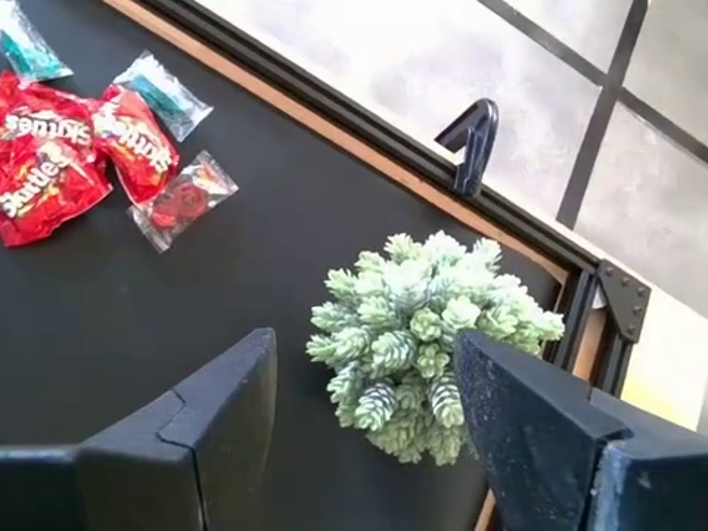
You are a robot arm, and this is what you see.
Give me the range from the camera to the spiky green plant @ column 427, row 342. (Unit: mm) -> roughly 273 mm
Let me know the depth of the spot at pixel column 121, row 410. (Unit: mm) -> roughly 321 mm
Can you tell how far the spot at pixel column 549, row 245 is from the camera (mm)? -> roughly 463 mm
